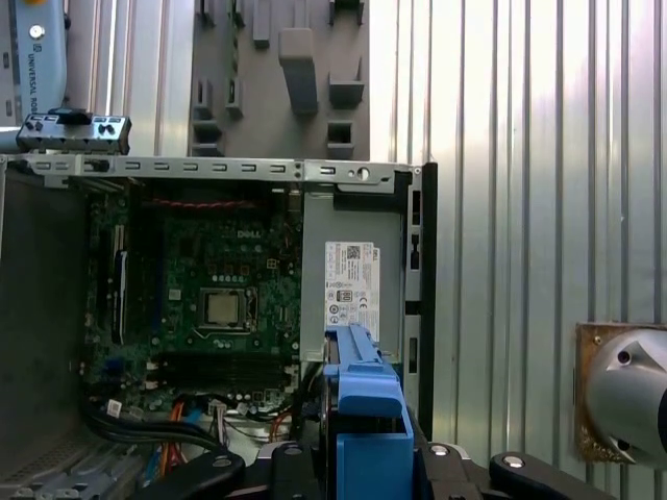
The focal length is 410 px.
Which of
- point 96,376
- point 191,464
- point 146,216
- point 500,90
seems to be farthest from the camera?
point 500,90

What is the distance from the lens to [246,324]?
45.5 cm

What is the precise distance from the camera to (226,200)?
323mm

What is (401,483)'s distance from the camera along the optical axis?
11.0 centimetres

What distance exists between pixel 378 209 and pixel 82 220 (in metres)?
0.336

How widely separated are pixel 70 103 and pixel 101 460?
15.59 inches

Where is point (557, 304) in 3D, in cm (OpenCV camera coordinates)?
(26.2, 5.8, 48.0)

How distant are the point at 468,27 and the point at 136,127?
0.414 metres

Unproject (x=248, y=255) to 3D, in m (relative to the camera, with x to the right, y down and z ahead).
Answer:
(-0.095, 0.000, 0.460)

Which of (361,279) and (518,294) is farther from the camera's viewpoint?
(518,294)

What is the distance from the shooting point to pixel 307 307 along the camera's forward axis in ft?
1.050

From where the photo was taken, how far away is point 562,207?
485mm

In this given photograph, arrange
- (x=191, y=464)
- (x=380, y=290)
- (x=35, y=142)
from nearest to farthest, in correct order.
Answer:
(x=191, y=464), (x=380, y=290), (x=35, y=142)

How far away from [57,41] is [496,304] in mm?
576

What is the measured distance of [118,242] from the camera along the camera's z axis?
1.475 ft

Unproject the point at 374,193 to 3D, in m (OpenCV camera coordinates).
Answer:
(0.031, -0.047, 0.312)

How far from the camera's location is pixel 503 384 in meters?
0.477

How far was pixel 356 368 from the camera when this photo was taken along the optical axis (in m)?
0.129

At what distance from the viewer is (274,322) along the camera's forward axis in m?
0.458

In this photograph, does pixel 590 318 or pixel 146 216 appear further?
pixel 590 318

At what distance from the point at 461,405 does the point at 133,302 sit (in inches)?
14.75

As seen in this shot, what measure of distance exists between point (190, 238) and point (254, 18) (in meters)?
0.265

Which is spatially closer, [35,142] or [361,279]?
[361,279]
